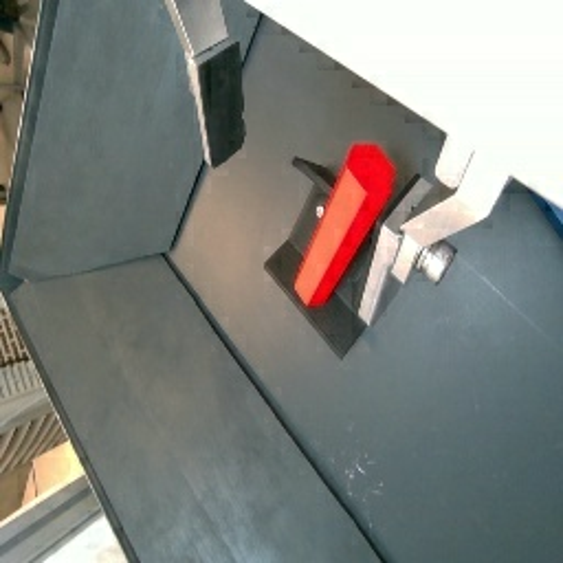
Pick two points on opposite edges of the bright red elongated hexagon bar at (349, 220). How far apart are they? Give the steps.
Real span ~ 14.8 cm
Endpoints: (313, 305), (380, 149)
Span in the image = sqrt((380 - 313)**2 + (305 - 149)**2) = 170 px
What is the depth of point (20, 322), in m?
0.50
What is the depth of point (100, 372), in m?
0.47
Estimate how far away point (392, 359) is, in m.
0.37
